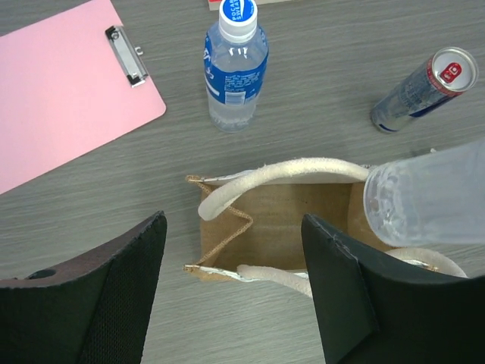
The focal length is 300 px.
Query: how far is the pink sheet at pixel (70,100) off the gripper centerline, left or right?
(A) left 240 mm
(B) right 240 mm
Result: A
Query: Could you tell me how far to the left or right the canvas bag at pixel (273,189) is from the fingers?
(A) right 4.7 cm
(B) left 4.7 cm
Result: A
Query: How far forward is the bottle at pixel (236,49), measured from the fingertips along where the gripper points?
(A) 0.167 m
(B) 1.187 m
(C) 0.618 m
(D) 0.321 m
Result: A
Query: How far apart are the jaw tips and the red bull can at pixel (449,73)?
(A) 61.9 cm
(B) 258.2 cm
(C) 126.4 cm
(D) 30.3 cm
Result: D
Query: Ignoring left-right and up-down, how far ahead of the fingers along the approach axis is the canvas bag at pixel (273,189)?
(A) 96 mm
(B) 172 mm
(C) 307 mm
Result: B
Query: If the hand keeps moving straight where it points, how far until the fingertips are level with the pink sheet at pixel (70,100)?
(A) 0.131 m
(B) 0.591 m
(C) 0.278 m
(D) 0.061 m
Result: C
